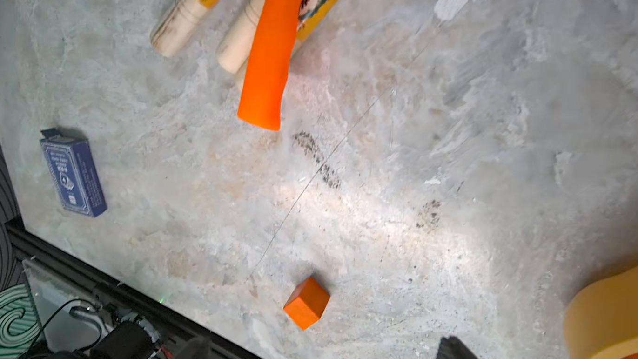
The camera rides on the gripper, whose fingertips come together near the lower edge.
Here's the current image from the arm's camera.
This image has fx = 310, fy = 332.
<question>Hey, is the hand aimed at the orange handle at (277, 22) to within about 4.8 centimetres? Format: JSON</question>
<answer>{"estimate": false}</answer>
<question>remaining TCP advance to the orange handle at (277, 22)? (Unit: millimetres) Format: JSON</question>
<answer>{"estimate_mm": 158}</answer>
